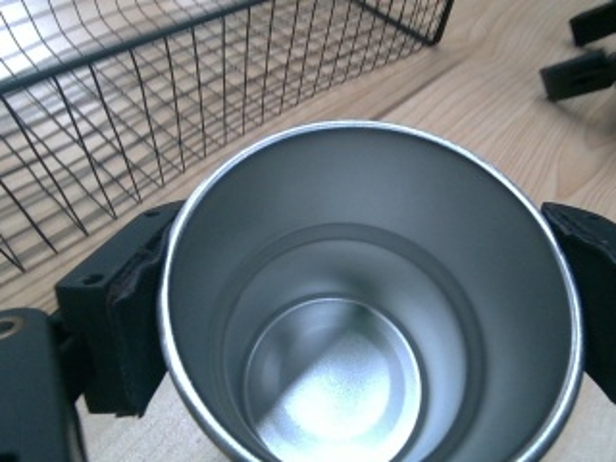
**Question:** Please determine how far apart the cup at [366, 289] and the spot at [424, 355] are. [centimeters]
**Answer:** about 2.3cm

